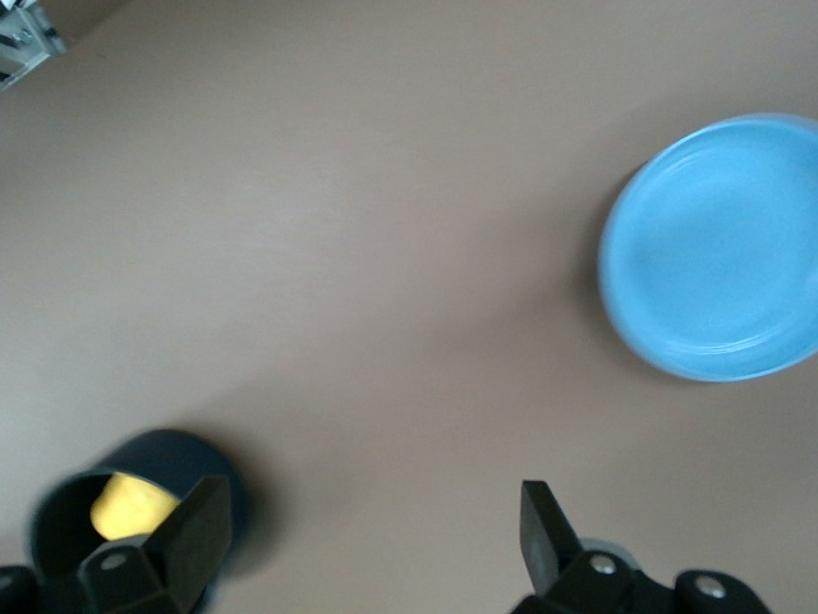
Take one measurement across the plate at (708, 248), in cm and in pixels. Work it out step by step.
True span ≈ 20.0 cm
Opposite edges: (708, 127), (708, 380)
Apparent span = 380 - 127 = 253 px
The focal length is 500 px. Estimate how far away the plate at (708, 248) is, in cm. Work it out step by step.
Distance from the camera = focal length * true span / apparent span = 500 * 20.0 / 253 = 39.5 cm
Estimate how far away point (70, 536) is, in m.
0.427
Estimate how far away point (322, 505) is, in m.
0.481
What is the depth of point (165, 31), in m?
0.401
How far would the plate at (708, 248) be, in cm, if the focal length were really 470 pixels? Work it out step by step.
Distance from the camera = focal length * true span / apparent span = 470 * 20.0 / 253 = 37.2 cm
